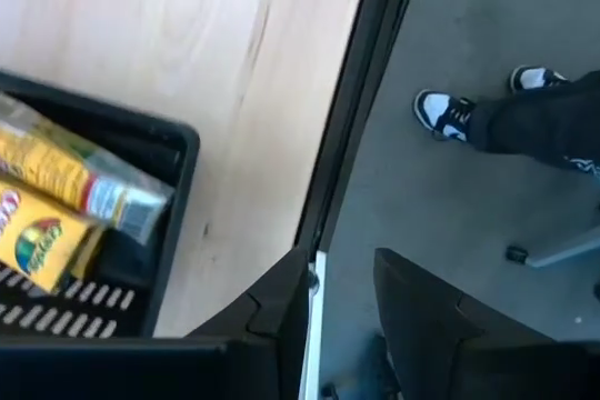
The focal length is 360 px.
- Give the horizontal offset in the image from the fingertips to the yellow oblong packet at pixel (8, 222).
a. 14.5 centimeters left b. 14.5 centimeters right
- a.
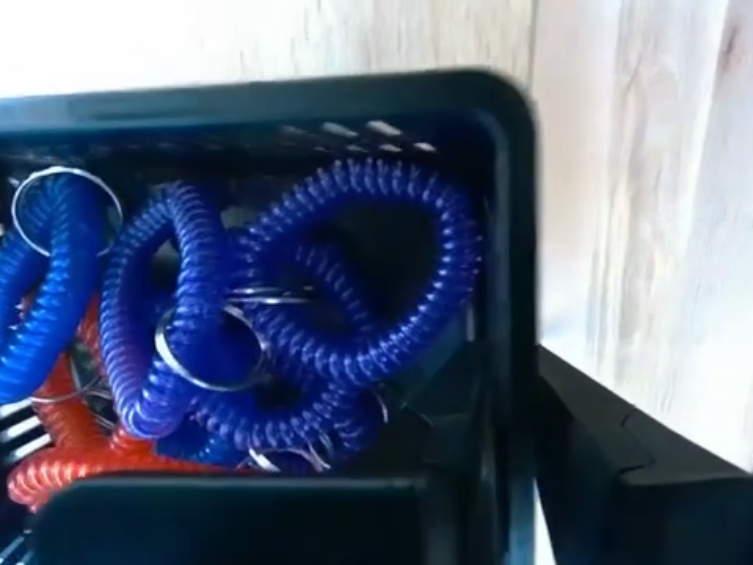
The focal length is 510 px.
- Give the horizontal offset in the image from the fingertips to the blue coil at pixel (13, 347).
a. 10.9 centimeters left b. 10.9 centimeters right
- a.
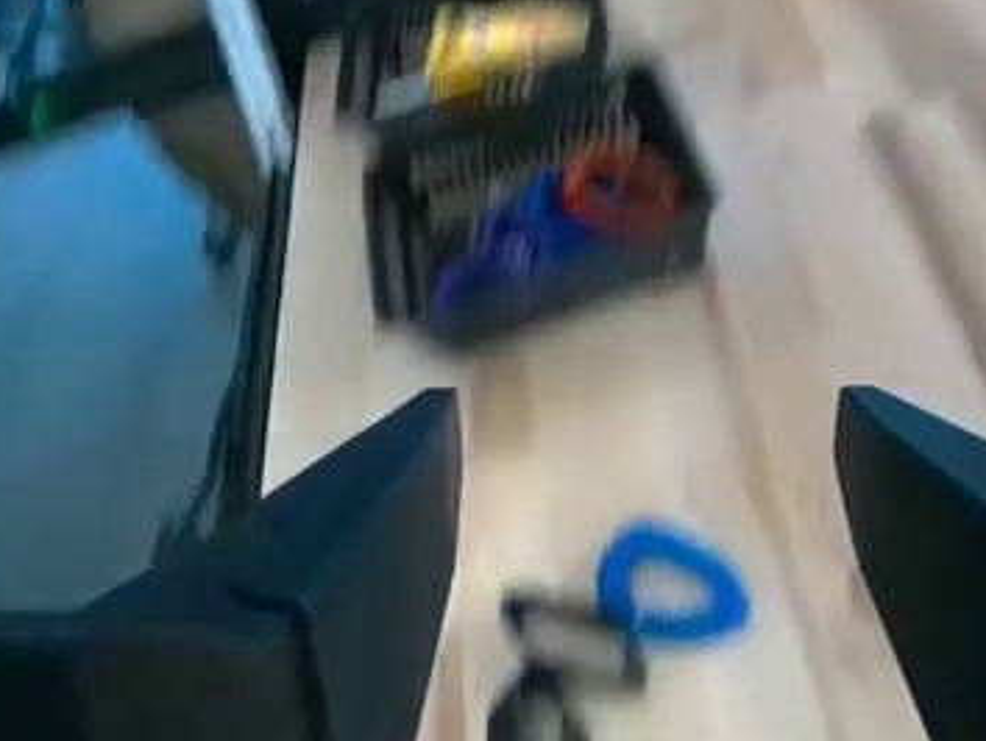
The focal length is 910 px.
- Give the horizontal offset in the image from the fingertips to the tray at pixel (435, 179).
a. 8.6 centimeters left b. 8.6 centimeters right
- a.
